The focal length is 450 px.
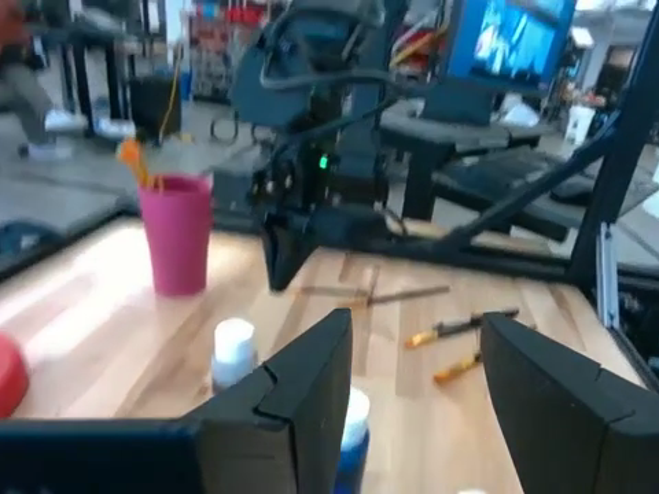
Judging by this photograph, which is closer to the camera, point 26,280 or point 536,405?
point 536,405

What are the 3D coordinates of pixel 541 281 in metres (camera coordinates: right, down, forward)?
(0.328, 0.054, 0.654)

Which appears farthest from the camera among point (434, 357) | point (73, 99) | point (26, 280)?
point (73, 99)

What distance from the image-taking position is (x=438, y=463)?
34.5 centimetres

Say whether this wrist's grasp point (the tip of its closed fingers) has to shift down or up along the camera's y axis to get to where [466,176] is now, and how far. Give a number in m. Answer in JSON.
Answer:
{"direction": "up", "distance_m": 0.161}

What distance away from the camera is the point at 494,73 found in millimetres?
1021

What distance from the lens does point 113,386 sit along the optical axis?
0.40 m

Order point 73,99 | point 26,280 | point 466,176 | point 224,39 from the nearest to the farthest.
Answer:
point 26,280, point 466,176, point 73,99, point 224,39

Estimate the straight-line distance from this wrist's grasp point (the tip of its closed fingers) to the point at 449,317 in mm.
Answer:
460

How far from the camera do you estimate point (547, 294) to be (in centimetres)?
61.8

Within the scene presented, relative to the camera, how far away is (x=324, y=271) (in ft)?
2.06

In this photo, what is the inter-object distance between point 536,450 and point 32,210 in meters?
3.19

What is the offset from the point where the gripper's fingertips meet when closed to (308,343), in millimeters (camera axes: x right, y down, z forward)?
(-26, -2, -22)

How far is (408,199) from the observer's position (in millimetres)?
1010

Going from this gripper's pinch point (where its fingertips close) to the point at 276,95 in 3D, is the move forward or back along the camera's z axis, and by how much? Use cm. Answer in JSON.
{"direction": "forward", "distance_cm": 22.5}

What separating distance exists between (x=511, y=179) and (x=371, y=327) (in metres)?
0.50

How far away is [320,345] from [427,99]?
1.13 meters

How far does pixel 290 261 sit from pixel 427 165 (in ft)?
2.02

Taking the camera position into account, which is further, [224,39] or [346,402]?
[224,39]

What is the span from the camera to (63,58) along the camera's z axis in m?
3.63

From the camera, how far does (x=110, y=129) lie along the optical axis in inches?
152.85

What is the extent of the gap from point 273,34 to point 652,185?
1.08m

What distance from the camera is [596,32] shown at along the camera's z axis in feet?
13.82

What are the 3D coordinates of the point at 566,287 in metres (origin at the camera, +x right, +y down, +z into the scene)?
(0.364, 0.062, 0.646)

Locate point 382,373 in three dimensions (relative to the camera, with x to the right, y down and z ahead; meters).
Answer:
(0.054, 0.127, 0.441)

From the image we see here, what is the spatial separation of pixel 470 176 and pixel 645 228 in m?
3.56
